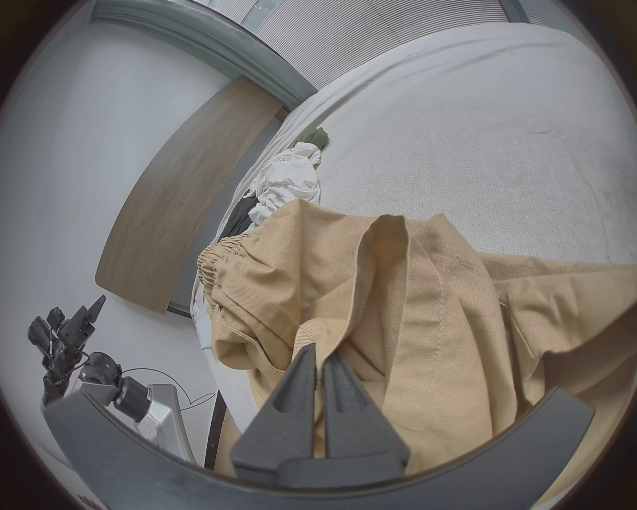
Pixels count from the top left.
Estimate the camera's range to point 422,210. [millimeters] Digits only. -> 147
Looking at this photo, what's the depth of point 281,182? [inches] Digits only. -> 11.3
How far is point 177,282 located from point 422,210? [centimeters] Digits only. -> 99.1
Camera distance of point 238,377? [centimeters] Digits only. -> 23.4
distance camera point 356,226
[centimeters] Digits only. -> 16.4
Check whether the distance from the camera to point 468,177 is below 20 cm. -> Yes.
